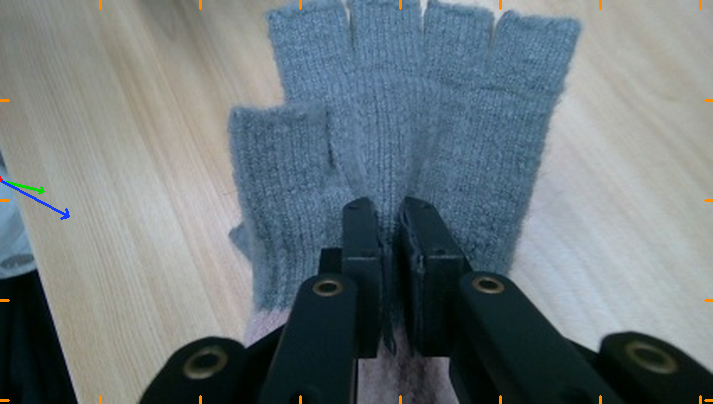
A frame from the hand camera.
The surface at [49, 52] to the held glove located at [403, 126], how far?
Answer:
approx. 0.261 m
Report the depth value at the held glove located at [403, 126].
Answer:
approx. 0.111 m
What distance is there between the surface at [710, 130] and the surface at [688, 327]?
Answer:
approx. 0.104 m
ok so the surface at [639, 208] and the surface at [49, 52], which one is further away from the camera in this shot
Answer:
the surface at [49, 52]
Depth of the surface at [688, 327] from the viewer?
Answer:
approx. 0.174 m
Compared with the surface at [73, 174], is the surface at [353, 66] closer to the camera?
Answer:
yes
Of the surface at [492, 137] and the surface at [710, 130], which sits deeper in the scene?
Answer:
the surface at [710, 130]
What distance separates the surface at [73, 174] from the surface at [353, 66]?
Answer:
approx. 0.197 m
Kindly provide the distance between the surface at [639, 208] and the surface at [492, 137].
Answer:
approx. 0.133 m
